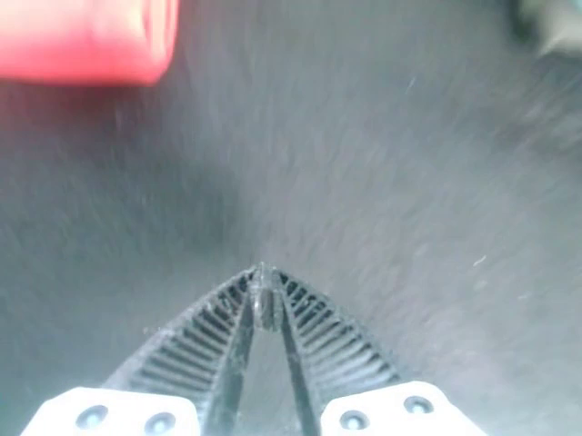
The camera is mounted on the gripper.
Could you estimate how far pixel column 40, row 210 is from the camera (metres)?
0.155 m.
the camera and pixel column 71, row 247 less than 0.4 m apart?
Yes.
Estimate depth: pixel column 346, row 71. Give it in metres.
0.171 m.
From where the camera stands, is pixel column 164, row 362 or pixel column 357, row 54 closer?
Pixel column 164, row 362.
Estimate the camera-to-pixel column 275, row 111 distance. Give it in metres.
0.167 m.
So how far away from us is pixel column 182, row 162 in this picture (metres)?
0.162 m.
